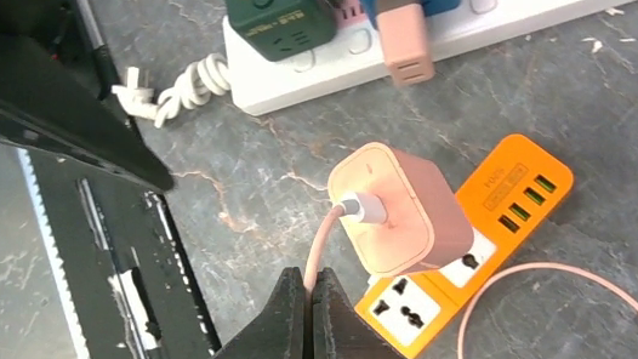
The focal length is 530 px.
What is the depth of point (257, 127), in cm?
41.6
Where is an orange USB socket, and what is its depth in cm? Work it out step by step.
Pixel: (399, 5)
Edge pixels: (381, 42), (426, 32)
Apparent size = √((426 − 381)² + (42 − 32)²) = 46 px
Actual size ≈ 2.6 cm
Distance from the camera = focal length × actual size ÷ apparent size = 530 × 2.6 ÷ 46 = 30.0 cm
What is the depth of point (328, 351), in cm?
8.8
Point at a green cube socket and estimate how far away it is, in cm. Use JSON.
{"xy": [282, 17], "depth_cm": 32.5}
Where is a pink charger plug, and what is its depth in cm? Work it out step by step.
Pixel: (420, 238)
Edge pixels: (366, 144), (429, 269)
Apparent size = √((429 − 366)² + (269 − 144)²) = 140 px
Actual size ≈ 4.5 cm
Distance from the camera = focal length × actual size ÷ apparent size = 530 × 4.5 ÷ 140 = 17.0 cm
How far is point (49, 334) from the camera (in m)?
0.465
